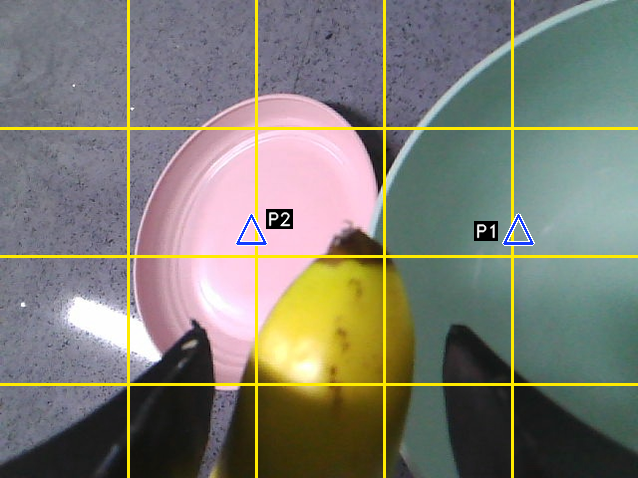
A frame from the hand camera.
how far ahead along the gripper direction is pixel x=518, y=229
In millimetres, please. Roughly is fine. 115
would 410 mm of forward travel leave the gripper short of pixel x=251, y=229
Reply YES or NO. NO
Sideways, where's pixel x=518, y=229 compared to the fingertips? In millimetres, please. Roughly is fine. right 93
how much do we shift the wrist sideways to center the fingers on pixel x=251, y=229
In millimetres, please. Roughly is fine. left 47
